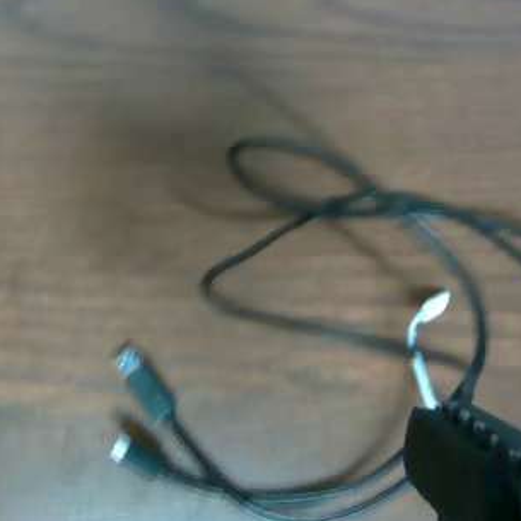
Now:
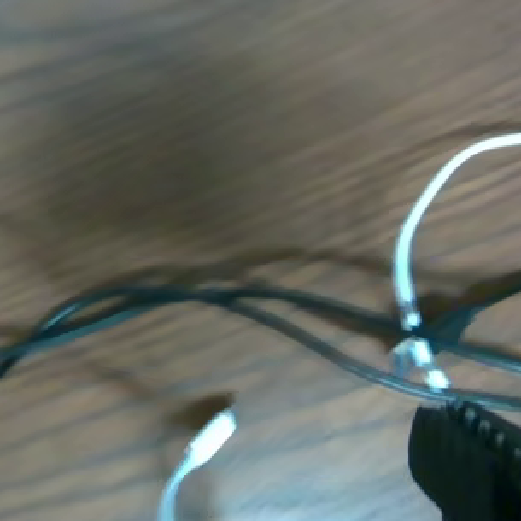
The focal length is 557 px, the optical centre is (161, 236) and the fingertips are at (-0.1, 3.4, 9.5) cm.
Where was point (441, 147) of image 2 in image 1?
out of view
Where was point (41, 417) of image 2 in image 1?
[313, 263]
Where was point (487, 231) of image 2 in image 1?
out of view
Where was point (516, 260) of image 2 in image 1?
out of view
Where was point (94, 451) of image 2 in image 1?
[345, 295]
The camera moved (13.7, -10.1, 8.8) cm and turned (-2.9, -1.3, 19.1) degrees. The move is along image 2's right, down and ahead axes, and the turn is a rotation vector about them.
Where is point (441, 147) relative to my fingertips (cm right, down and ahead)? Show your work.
In image 1: out of view, so can't triangulate
Estimated depth ≈ 22.4 cm
Right of the camera = (x - centre x) * depth / focal length = (441 - 161) * 22.4 / 557 = 11.3 cm
Down from the camera = (y - centre y) * depth / focal length = (147 - 236) * 22.4 / 557 = -3.6 cm
Offset = (right, down, depth) - fingertips = (11.3, -3.6, 22.4) - (-0.1, 3.4, 9.5) = (11.4, -7.0, 12.9) cm
Between the fingers? no
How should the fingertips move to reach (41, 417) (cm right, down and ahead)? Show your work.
In image 1: (313, 263)
Lens distortion: small
Without the rotation = (313, 263) rotated by (2.9, 1.3, -19.1) degrees = (322, 182)
Shift in x = 322 - 41 = 281 px
Pixels from centre = 322 - 161 = 161 px
Depth = (focal length * move right - pixels from centre * move ahead) / shift = (557 * 13.7 - 161 * 8.8) / 281 = (7630.9 - 1416.8) / 281 = 6214.1 / 281 = 22.1 cm
Right of the camera = (x - centre x) * depth / focal length = (41 - 161) * 22.1 / 557 = -4.8 cm
Down from the camera = (y - centre y) * depth / focal length = (417 - 236) * 22.1 / 557 = 7.2 cm
Offset = (right, down, depth) - fingertips = (-4.8, 7.2, 22.1) - (-0.1, 3.4, 9.5) = (-4.7, 3.8, 12.6) cm
Between the fingers? no
